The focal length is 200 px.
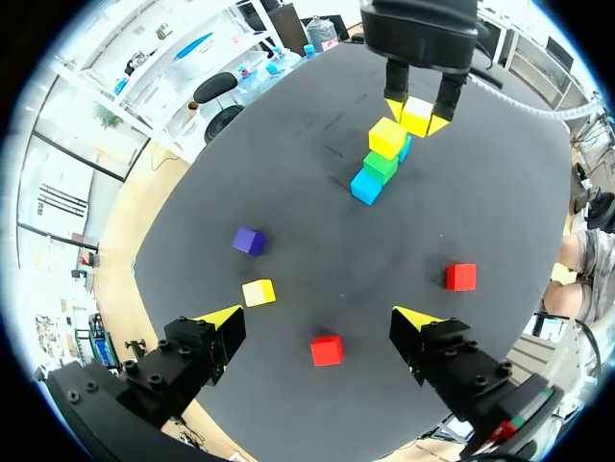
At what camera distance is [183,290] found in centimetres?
31.6

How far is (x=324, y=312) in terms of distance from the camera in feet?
0.81

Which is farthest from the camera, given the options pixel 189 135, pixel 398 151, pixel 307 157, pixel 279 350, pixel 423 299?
pixel 189 135

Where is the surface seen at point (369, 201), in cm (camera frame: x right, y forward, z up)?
(6.7, 25.0, 4.3)

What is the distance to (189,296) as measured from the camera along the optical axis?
309 millimetres

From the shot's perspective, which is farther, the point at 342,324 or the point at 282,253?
the point at 282,253

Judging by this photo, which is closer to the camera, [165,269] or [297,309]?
[297,309]

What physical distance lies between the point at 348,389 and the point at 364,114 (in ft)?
1.39

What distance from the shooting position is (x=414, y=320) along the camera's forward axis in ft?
0.28

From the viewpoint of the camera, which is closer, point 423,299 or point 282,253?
point 423,299

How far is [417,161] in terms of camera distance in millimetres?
255

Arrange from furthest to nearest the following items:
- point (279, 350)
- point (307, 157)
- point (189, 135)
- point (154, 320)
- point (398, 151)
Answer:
point (189, 135), point (154, 320), point (307, 157), point (279, 350), point (398, 151)

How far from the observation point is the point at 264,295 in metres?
0.24

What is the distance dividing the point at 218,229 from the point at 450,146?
0.41 metres

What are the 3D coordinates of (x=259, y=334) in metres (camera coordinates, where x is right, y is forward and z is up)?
(-0.083, 0.262, -0.144)

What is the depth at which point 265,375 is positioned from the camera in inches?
9.68

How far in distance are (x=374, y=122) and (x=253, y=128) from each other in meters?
0.23

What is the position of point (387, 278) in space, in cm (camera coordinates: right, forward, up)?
(8.7, 23.5, -5.3)

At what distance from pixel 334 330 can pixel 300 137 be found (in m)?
0.30

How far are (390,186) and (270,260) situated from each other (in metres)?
0.20

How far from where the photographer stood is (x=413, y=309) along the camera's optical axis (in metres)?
0.22

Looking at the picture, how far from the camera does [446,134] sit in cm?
25.0

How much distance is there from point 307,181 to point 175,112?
4.585 ft
